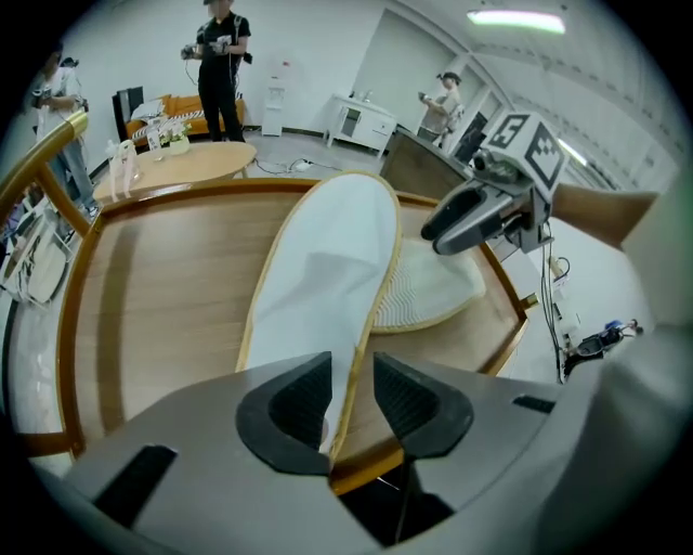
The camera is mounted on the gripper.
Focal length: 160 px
### How far off is point <210, 182> from point <426, 239>, in metres?
0.276m.

### dist point <443, 217> to point <479, 217>, in metres?
0.065m.

### Between point <396, 141> and point <426, 239>, which is at greater depth?
Point <396, 141>.

